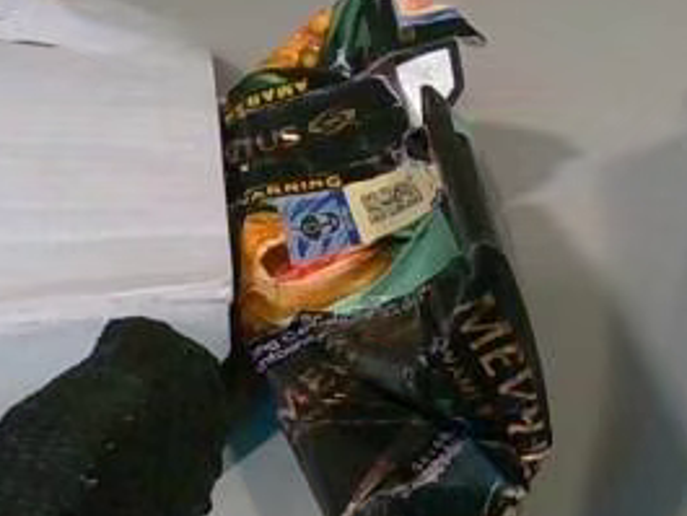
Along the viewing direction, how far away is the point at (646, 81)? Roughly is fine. approx. 24cm
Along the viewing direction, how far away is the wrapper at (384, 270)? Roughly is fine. approx. 17cm
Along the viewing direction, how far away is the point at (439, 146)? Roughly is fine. approx. 18cm
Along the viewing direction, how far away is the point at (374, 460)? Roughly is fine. approx. 14cm
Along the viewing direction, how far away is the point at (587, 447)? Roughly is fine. approx. 15cm
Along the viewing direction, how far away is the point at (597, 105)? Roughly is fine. approx. 24cm
